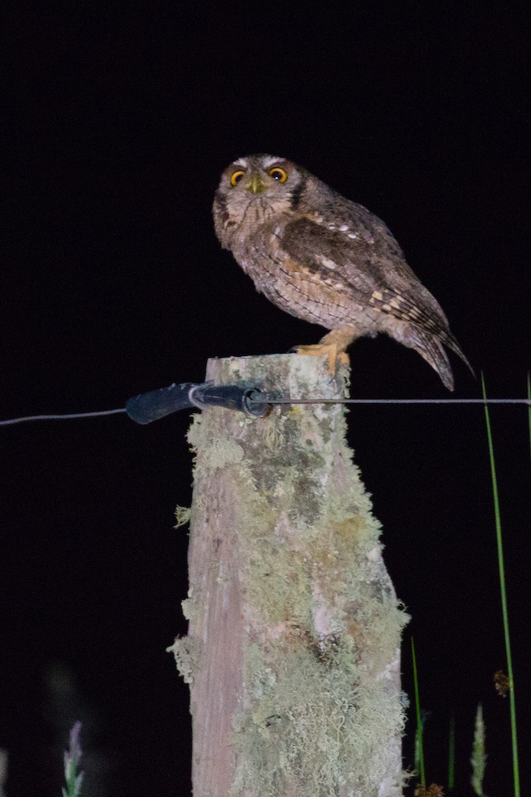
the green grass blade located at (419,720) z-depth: 31.4 inches
